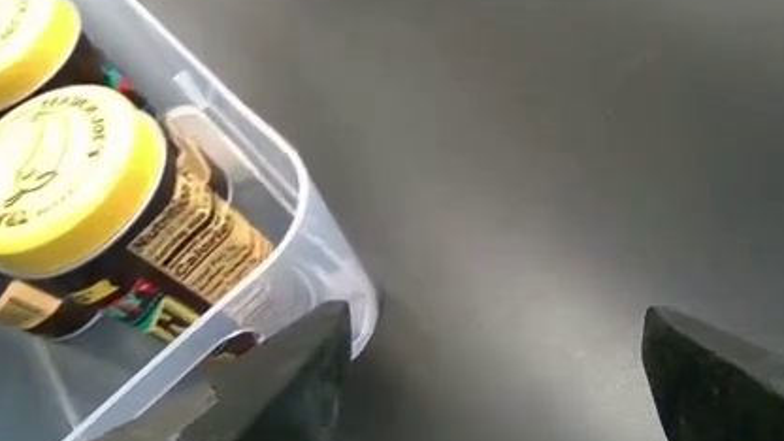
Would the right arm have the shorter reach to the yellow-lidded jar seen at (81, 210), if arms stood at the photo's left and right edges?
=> no
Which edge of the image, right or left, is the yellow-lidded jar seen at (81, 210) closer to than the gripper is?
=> left
